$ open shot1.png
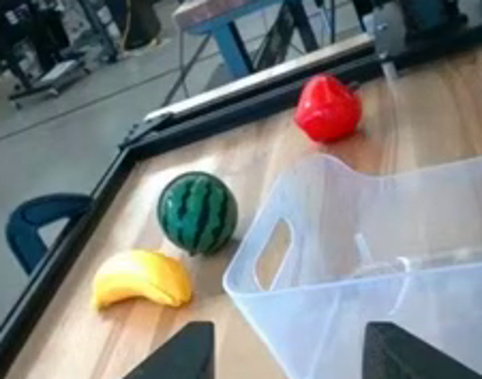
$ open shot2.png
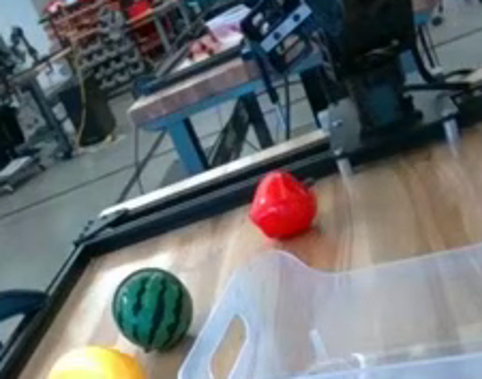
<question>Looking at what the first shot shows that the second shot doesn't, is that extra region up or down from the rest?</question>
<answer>Down.</answer>
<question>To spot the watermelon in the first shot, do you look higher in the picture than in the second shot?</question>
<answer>Yes.</answer>
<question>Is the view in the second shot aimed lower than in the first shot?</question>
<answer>No.</answer>
